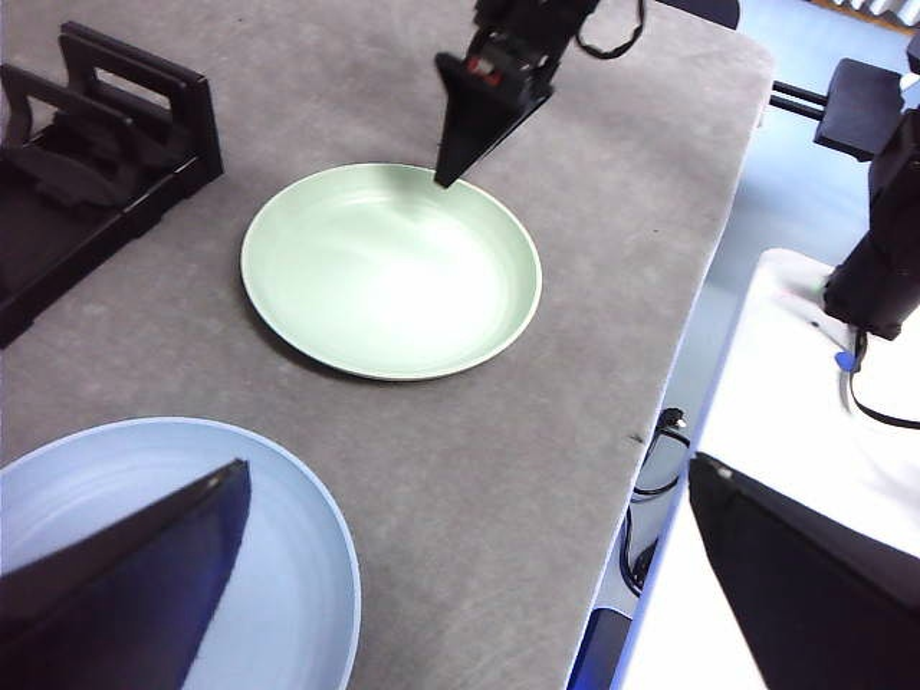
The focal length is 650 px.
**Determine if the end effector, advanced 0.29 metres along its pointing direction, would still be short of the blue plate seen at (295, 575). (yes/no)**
No

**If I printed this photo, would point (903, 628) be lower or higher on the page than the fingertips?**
Lower

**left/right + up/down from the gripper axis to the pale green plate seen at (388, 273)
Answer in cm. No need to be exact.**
6 centimetres to the left and 4 centimetres down

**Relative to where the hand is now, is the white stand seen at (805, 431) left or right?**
Right

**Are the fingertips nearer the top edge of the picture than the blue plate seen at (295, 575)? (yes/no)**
Yes

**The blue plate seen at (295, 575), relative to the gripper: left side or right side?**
Left

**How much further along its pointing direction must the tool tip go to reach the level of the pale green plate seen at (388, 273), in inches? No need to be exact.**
13 inches

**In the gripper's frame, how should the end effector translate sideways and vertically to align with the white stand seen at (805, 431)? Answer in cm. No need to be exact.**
22 centimetres to the right and 13 centimetres down

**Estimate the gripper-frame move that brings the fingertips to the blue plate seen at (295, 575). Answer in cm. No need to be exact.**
9 centimetres to the left, 15 centimetres down and 15 centimetres forward

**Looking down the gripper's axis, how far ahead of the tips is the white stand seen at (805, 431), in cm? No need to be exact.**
27 centimetres

